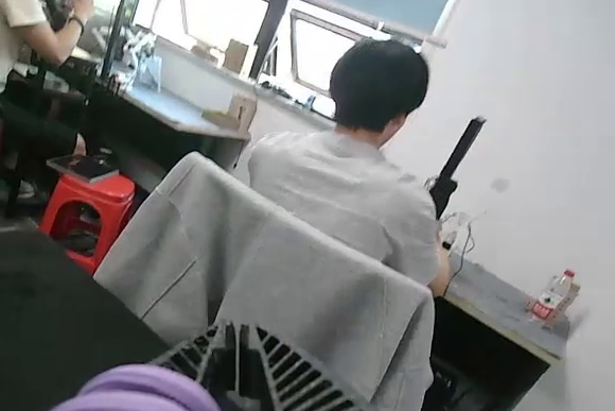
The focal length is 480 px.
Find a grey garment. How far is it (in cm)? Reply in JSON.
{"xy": [208, 252], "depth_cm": 78.0}
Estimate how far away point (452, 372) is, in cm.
177.7
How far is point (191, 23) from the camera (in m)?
2.840
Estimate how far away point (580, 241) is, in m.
1.742
